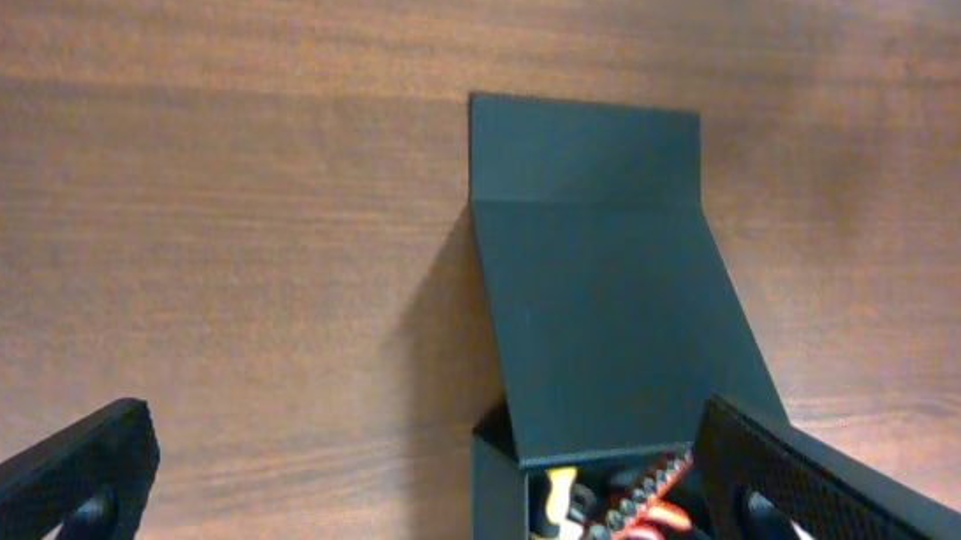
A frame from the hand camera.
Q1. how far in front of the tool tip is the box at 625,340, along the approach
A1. 24.4 cm.

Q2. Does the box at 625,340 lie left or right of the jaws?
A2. Right.

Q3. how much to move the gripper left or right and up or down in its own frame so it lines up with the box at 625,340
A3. Right: 13.3 cm, down: 17.0 cm.

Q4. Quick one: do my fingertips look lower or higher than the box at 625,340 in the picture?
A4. Lower.

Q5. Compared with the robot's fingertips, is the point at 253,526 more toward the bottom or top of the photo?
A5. Bottom.

